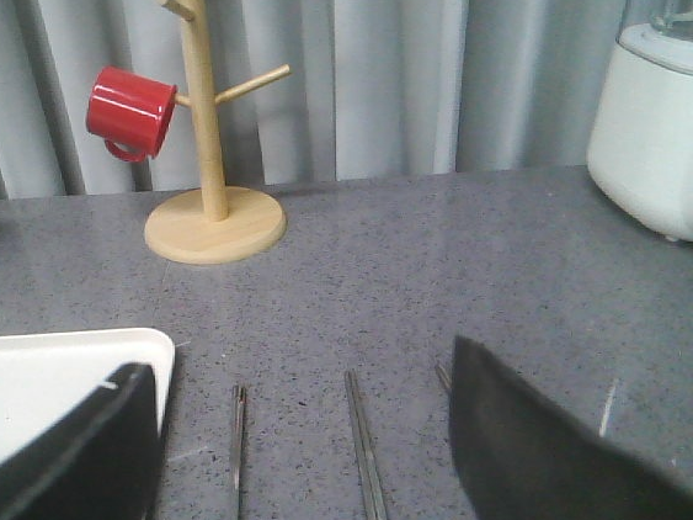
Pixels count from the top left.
If the wooden mug stand located at (216, 224) were knocked straight sideways toward the farther of the photo's left and right edges, which edge would it head for, left or right?
[A] right [B] left
[A]
In standard image coordinates, is the x value of the red mug greater than half the image width?
[A] no [B] yes
[A]
For someone being photographed and looking back at this camera, is the red mug on their right or left?
[A] left [B] right
[B]
